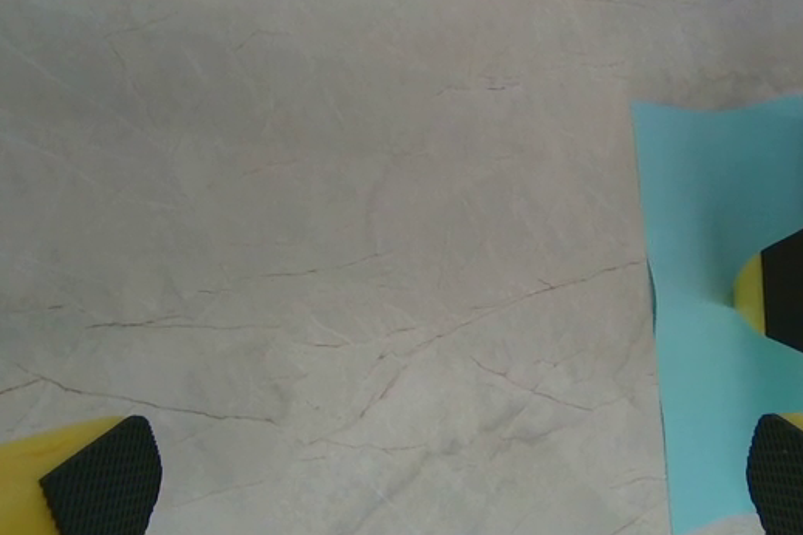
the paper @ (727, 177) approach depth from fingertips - 0.218 m
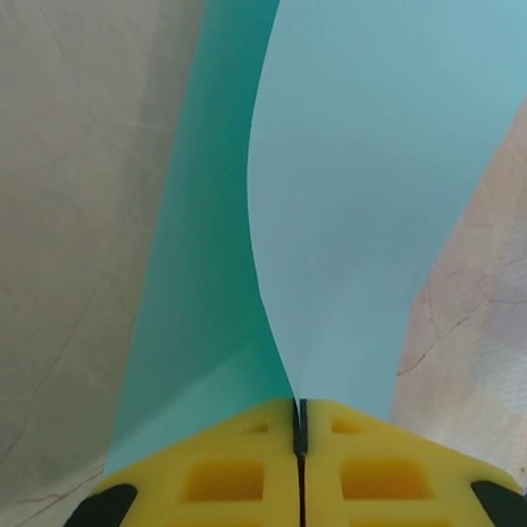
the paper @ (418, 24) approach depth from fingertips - 0.056 m
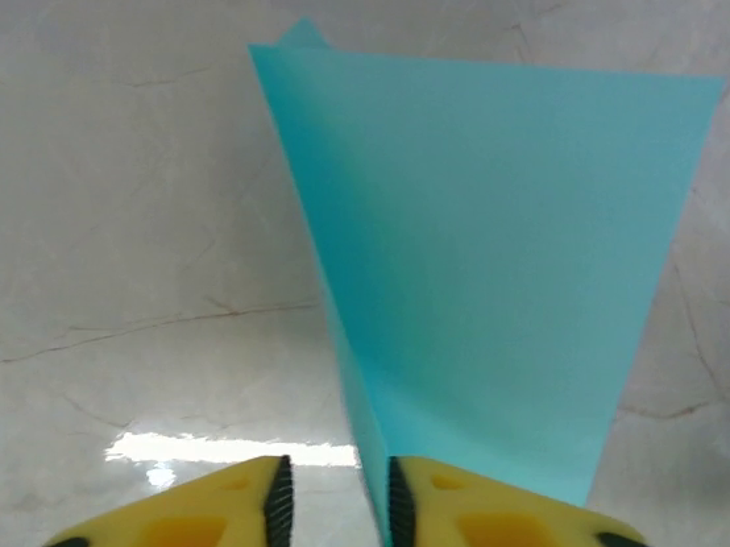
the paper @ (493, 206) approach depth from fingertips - 0.050 m
